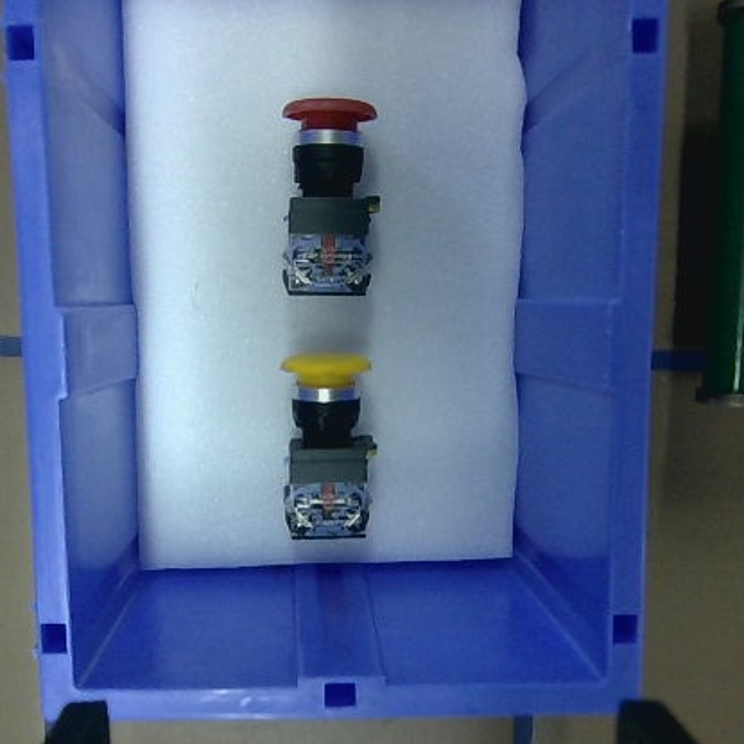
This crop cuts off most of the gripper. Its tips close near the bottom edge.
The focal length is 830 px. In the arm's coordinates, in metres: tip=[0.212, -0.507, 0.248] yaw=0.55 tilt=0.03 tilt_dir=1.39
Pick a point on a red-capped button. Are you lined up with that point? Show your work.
Red-capped button: pixel (323, 112)
Spot straight below the gripper: (331, 514)
Gap right in the picture ≈ -0.001 m
Gap up in the picture ≈ 0.163 m
Picture right, in the arm's axes = (cos(yaw), sin(yaw)) = (cos(0.55), sin(0.55)) = (0.853, 0.523)
Picture up, in the arm's axes = (-sin(yaw), cos(yaw)) = (-0.523, 0.853)
Move = gap right × picture right + gap up × picture up = -0.001 × (0.853, 0.523) + 0.163 × (-0.523, 0.853) = (-0.086, 0.139) m
Target = tip + move = (0.212, -0.507) + (-0.086, 0.139) = (0.126, -0.368) m
Distance to move = √((-0.086)² + 0.139²) = 0.163 m
Lined up (within 0.02 m)? 0.163 ≥ 0.02, so no
